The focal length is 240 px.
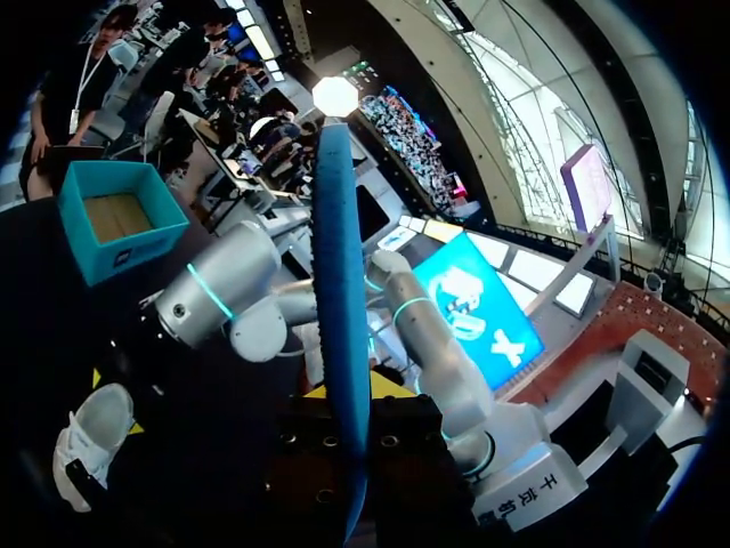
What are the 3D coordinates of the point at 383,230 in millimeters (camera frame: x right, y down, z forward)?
(623, -1498, 7247)

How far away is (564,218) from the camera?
11.551ft

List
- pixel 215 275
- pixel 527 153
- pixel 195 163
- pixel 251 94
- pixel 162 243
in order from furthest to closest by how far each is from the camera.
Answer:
pixel 251 94 > pixel 527 153 > pixel 195 163 > pixel 162 243 > pixel 215 275

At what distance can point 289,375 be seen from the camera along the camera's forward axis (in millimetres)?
823

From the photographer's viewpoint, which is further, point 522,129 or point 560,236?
point 560,236

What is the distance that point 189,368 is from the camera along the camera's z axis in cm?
46.4

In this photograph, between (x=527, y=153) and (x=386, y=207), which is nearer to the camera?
(x=527, y=153)

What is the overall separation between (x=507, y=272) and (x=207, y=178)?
4.222 metres

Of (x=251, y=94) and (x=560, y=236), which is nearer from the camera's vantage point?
(x=560, y=236)

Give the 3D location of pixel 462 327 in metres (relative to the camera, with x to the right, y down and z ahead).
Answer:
(0.659, 0.318, 1.490)

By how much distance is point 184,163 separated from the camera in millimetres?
1916

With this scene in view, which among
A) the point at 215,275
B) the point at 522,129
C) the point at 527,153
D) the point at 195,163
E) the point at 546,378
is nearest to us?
the point at 215,275

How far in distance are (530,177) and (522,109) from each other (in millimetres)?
1519

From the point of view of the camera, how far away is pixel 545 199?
3814 millimetres

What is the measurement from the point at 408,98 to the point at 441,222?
348.8 centimetres

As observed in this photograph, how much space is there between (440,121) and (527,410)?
6191 mm

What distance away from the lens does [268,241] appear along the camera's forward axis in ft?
1.015

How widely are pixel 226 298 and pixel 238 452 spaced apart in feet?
1.442

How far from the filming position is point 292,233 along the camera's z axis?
361.6cm

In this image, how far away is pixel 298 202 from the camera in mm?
3711

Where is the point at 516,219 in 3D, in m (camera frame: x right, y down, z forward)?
(3.811, -1.483, 5.032)

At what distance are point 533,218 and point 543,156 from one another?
1.596 metres

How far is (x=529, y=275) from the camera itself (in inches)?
107.69
